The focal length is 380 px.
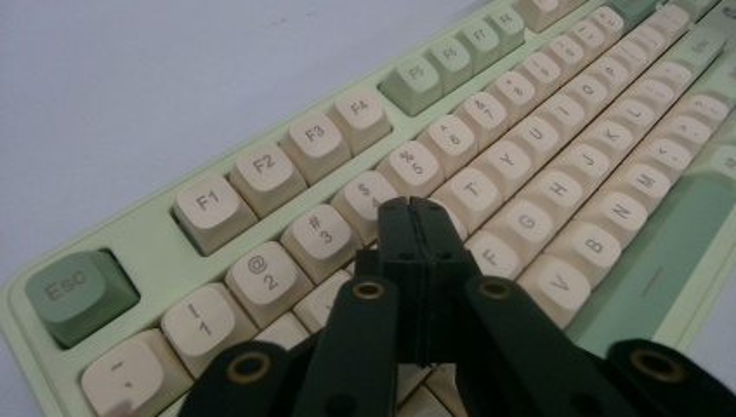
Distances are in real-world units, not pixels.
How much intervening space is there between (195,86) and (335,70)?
69 mm

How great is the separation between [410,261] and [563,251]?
0.067 m

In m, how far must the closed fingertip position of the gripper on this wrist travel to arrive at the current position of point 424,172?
0.022

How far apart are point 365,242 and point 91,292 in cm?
7.0

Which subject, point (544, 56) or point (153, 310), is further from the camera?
point (544, 56)

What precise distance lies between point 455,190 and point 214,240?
0.244 feet

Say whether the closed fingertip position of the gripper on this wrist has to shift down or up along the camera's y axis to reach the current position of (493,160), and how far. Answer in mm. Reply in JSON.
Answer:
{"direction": "up", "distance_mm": 24}

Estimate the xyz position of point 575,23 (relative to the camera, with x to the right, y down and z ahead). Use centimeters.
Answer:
(9.3, -8.4, 16.8)

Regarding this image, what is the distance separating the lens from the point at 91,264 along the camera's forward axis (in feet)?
0.303

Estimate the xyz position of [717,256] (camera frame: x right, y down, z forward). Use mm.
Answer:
(116, 16, 125)

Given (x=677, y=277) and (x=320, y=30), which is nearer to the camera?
(x=677, y=277)

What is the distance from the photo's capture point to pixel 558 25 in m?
0.177

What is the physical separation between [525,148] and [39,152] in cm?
19.5

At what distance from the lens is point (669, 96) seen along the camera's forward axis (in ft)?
0.508

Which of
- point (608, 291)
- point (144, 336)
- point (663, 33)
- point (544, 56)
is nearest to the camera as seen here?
point (144, 336)

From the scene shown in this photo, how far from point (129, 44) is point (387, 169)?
0.542 feet

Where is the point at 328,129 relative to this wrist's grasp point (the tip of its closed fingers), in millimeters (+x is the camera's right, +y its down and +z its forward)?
(-22, -33, 8)

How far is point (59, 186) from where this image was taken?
0.486 feet

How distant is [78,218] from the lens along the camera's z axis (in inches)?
5.58

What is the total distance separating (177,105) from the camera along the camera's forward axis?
17.4 cm

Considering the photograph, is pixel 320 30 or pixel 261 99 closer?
pixel 261 99

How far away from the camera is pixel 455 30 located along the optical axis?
15.5 centimetres

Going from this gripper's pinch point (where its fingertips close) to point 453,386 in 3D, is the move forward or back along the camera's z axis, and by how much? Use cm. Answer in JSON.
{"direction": "back", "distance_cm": 2.1}

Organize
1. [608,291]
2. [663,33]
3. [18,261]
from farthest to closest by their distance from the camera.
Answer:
[663,33] > [18,261] > [608,291]

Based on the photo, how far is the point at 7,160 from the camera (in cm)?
15.2

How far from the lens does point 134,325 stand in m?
0.096

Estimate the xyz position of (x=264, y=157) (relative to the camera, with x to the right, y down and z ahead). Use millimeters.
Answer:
(-31, -16, 114)
